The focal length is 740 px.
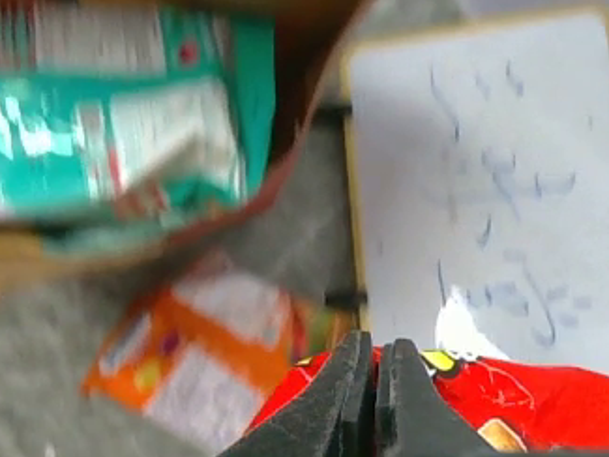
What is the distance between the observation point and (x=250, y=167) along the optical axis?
0.377 m

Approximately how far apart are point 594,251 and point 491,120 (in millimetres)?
124

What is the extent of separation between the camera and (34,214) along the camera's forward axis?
0.354 metres

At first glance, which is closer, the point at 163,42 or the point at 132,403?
the point at 163,42

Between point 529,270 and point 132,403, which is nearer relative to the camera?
point 132,403

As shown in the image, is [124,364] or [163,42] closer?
[163,42]

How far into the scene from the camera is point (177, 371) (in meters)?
0.465

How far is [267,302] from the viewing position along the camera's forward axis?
1.615ft

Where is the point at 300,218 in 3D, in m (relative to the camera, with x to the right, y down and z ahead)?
(-0.001, -0.007, 0.568)

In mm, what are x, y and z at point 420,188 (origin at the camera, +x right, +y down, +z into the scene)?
(87, -30, 544)

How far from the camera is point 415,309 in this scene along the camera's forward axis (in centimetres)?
52.2

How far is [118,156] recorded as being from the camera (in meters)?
0.366

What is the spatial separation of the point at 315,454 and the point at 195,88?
0.314m

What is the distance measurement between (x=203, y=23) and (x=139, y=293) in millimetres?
196

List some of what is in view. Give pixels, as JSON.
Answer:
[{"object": "red snack packet", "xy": [583, 407]}]

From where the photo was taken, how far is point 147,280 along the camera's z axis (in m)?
0.521

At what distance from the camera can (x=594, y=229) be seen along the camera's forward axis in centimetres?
49.9

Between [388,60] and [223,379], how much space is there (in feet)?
0.902
